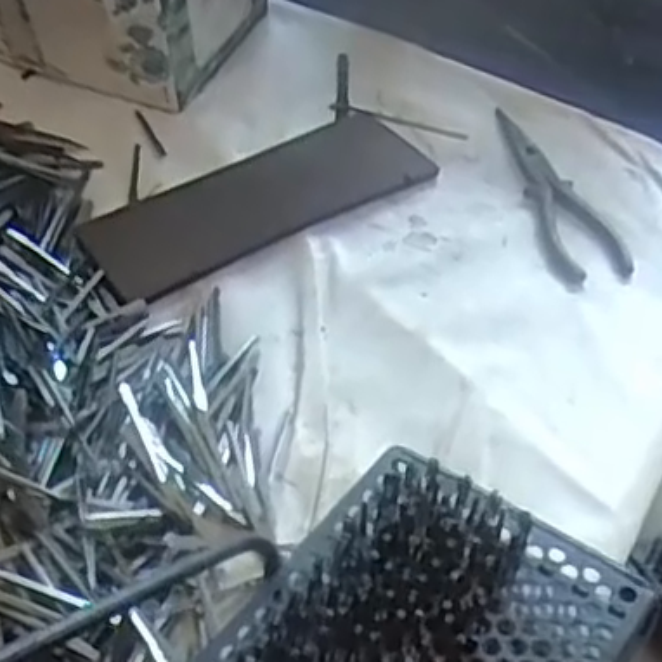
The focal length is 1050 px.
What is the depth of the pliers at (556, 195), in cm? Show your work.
Edges: (495, 115), (633, 275)
True size parallel to the image plane ≈ 15.5 cm
Size in the image = √((633 - 495)² + (275 - 115)²) = 211 px
Depth = focal length × true size / size in the image = 1050 × 15.5 / 211 = 77.1 cm
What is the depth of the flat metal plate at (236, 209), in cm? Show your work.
Edges: (101, 270), (403, 137)
True size parallel to the image plane ≈ 23.8 cm
Size in the image = √((403 - 101)² + (270 - 137)²) = 330 px
Depth = focal length × true size / size in the image = 1050 × 23.8 / 330 = 75.7 cm
